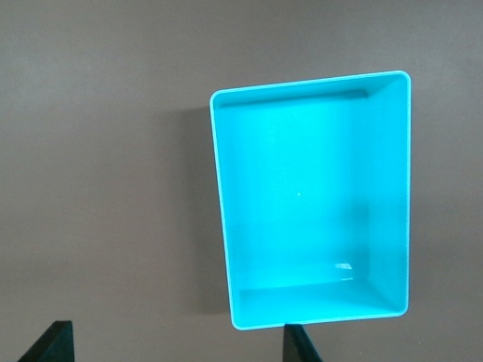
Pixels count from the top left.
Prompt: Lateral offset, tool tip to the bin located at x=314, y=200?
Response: Right: 7.3 inches

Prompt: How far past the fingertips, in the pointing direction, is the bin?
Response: About 15.5 inches

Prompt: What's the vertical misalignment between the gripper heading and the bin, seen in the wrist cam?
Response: Up: 0.6 inches

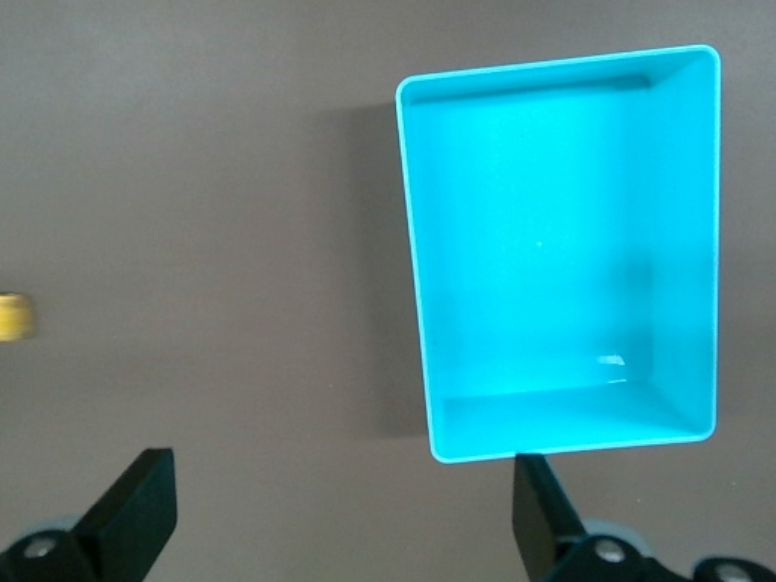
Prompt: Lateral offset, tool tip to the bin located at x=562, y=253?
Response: Right: 7.2 inches

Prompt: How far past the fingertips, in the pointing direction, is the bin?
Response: About 15.5 inches

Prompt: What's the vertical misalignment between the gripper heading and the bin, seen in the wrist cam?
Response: Up: 0.6 inches

